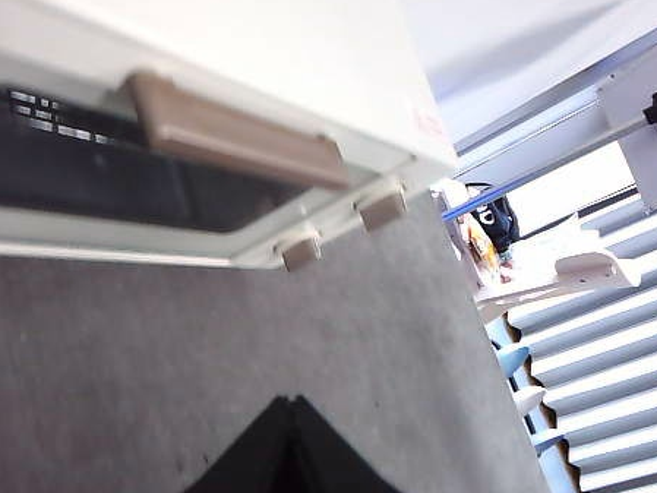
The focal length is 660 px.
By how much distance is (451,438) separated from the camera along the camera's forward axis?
738mm

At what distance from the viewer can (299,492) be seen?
0.350 feet

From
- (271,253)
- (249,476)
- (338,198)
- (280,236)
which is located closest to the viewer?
(249,476)

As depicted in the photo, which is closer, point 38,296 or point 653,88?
point 38,296

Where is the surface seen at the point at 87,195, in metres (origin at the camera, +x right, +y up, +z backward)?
(-0.121, 0.026, -0.328)

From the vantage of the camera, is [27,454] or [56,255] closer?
[27,454]

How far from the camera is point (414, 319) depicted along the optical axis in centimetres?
78.7

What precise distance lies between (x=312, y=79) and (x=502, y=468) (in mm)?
635

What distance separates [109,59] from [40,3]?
0.116ft

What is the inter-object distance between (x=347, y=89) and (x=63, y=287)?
0.211 m

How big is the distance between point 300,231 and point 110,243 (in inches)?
5.28

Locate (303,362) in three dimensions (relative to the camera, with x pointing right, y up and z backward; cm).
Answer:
(-2.2, -10.1, -57.6)

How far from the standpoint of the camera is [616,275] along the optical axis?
1.805 meters

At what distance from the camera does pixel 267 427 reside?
112 millimetres

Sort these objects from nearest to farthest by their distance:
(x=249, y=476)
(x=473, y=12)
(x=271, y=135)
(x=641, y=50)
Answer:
(x=249, y=476), (x=271, y=135), (x=473, y=12), (x=641, y=50)

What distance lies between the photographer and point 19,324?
37.1cm

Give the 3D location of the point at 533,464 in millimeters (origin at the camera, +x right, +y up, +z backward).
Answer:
(271, -290, -888)

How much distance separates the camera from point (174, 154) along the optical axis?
247mm

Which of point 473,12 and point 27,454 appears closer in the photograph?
point 27,454

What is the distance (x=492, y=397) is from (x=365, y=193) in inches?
20.99

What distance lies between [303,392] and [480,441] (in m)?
0.329

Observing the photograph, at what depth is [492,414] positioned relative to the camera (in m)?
0.853

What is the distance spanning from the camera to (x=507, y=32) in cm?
121.1
